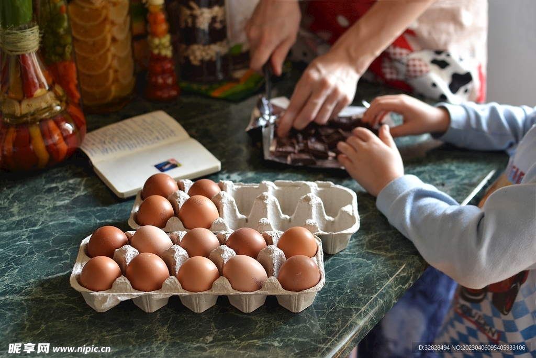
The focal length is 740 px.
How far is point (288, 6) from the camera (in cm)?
111.4
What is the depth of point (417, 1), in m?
1.01
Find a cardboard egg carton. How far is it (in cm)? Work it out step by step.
Position in the image: (209, 295)
Edge pixels: (70, 282), (323, 273)
Size in the image = √((323 - 70)² + (282 - 273)²) = 253 px
True size ≈ 24.2 cm
Depth = focal length · true size / size in the image = 740 · 24.2 / 253 = 70.8 cm
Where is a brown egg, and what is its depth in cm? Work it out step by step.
Position in the image: (244, 273)
Edge pixels: (224, 264), (264, 282)
Size in the image = √((264 - 224)² + (282 - 264)²) = 44 px
True size ≈ 4.1 cm
Depth = focal length · true size / size in the image = 740 · 4.1 / 44 = 69.0 cm
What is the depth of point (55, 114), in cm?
90.9
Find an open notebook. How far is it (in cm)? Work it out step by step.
Position in the image: (146, 152)
Edge pixels: (80, 148), (221, 163)
Size in the image = √((221 - 80)² + (163 - 148)²) = 142 px
True size ≈ 18.4 cm
Depth = focal length · true size / size in the image = 740 · 18.4 / 142 = 95.9 cm
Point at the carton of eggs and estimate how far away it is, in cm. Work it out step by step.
Position in the image: (205, 270)
Edge pixels: (70, 277), (323, 266)
Size in the image = √((323 - 70)² + (277 - 266)²) = 253 px
True size ≈ 24.0 cm
Depth = focal length · true size / size in the image = 740 · 24.0 / 253 = 70.2 cm
